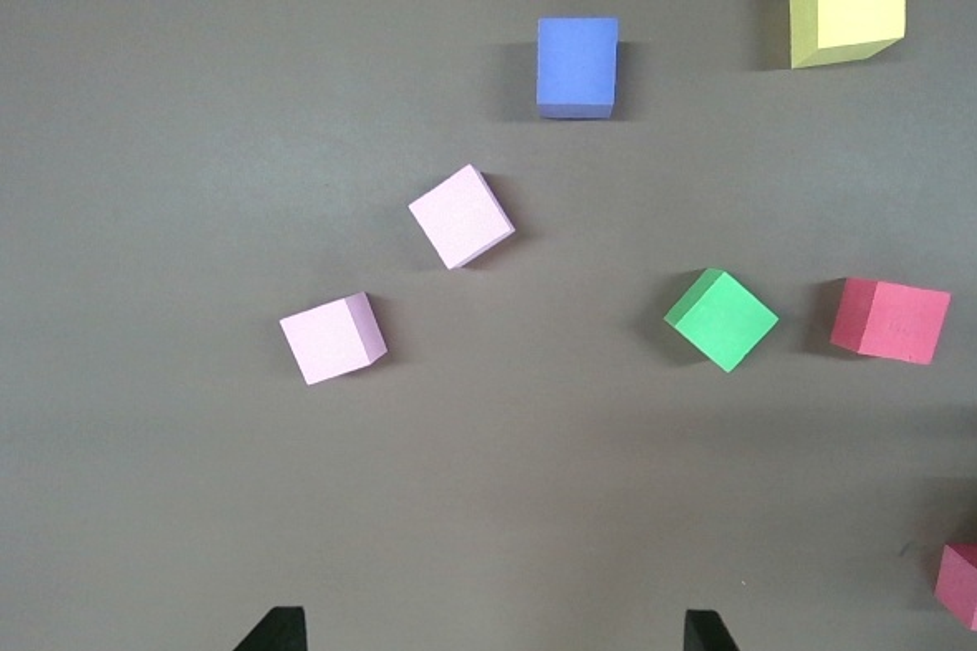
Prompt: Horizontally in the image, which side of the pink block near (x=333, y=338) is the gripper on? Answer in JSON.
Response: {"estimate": "right"}

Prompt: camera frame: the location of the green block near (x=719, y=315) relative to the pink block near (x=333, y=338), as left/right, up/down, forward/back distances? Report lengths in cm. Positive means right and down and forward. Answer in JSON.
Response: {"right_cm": 32.2, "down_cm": -1.7, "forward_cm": -1.6}

